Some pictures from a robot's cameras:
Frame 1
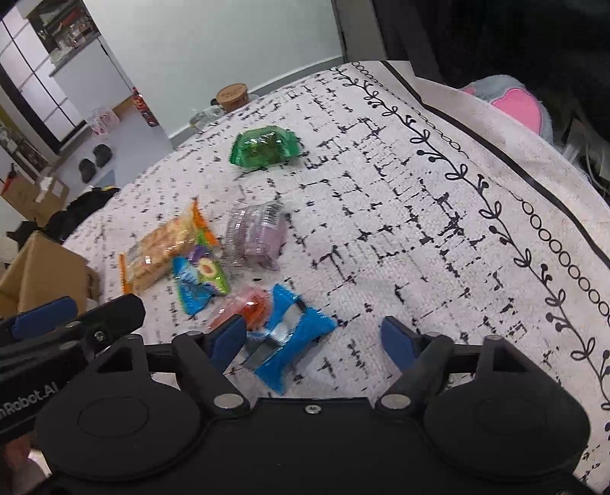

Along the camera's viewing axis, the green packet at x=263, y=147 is 22.7cm out.
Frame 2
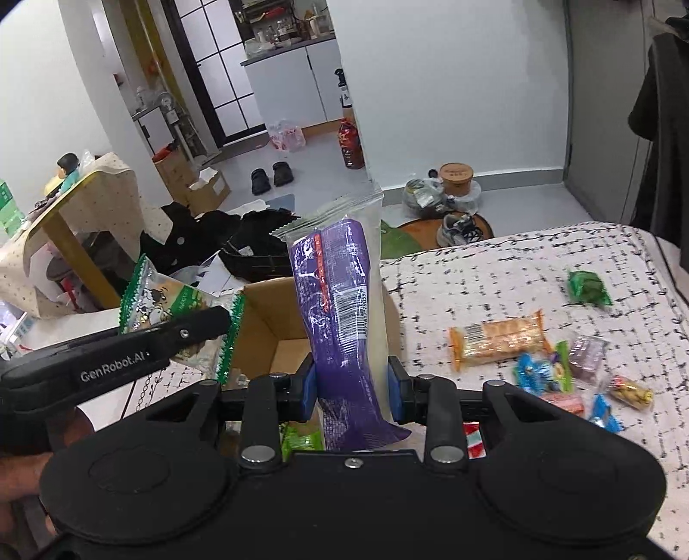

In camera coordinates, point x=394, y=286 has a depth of 40.3cm.
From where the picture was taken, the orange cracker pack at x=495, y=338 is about 29.2cm away.
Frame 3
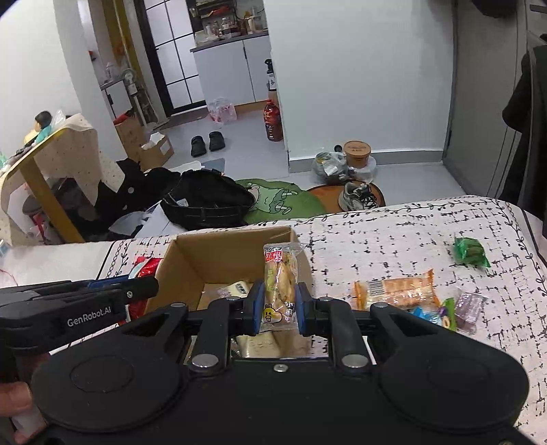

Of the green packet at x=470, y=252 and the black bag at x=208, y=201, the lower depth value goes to the green packet.
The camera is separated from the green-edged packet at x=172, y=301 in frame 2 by 17.5cm.
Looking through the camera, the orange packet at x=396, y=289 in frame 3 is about 26.7cm away.
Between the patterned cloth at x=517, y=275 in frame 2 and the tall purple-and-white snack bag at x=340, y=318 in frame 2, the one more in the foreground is the tall purple-and-white snack bag.
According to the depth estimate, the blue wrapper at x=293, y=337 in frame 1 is 15.8cm from the camera.
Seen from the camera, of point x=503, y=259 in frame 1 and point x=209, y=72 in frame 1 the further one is point x=209, y=72 in frame 1.
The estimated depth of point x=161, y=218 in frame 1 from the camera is 25.7cm.
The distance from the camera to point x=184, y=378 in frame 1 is 6.6cm.
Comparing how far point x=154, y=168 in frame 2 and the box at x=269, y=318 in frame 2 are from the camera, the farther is point x=154, y=168 in frame 2.
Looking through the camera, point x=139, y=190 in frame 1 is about 30.1cm away.
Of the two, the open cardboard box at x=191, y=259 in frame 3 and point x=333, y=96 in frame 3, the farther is point x=333, y=96 in frame 3.
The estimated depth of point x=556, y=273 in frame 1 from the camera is 13.2cm.
